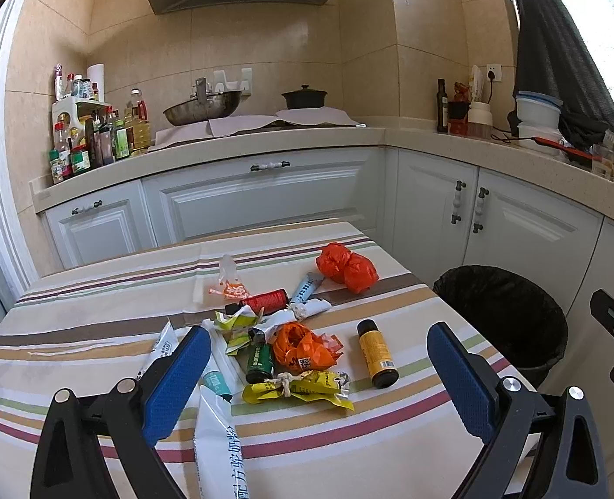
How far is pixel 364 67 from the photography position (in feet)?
3.346

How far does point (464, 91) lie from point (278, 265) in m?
1.062

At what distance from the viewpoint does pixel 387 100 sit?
3.117 ft

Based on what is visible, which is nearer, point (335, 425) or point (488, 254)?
point (335, 425)

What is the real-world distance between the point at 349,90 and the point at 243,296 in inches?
50.00

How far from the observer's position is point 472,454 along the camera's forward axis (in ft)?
0.415

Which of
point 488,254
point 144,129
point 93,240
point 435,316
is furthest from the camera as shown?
point 144,129

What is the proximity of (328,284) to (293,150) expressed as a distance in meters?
0.560

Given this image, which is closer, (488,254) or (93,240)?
(488,254)

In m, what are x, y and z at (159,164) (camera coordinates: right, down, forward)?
(-0.420, -0.241, 0.649)

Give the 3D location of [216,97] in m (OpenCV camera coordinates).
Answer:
(-0.323, -0.532, 0.797)

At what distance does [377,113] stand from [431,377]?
1117 millimetres

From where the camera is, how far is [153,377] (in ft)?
0.237

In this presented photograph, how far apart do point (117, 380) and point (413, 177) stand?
87.3 centimetres

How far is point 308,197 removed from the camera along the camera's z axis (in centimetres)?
86.8

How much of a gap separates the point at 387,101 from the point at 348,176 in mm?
415

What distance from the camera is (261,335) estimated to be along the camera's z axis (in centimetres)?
21.8

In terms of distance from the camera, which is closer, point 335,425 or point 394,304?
point 335,425

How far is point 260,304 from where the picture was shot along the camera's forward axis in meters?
0.285

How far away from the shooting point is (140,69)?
2.904 ft

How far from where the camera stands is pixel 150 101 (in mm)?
983

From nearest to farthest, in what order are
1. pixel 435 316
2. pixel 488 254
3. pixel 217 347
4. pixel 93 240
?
pixel 217 347
pixel 435 316
pixel 488 254
pixel 93 240

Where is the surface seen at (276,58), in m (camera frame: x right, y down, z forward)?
(-0.164, -0.956, 1.091)
